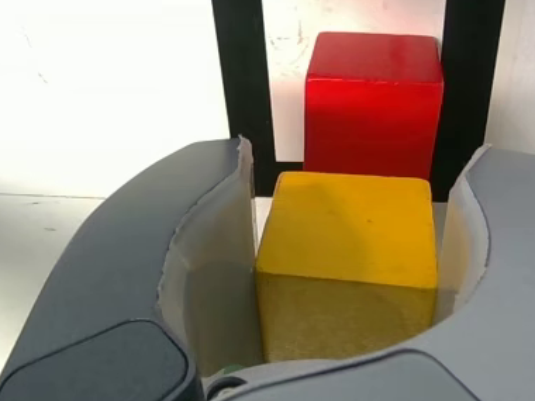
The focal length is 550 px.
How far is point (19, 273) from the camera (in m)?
0.305
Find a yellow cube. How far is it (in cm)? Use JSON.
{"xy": [382, 286], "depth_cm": 11.4}
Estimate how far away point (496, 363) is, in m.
0.061
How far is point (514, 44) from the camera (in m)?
0.183
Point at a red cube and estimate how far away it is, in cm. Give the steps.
Location: (372, 85)
Edges: (306, 100), (439, 108)
Size in the image = √((439 − 306)² + (108 − 100)²) = 133 px
Actual size ≈ 3.9 cm
Distance = focal length × actual size ÷ size in the image = 550 × 3.9 ÷ 133 = 16.1 cm
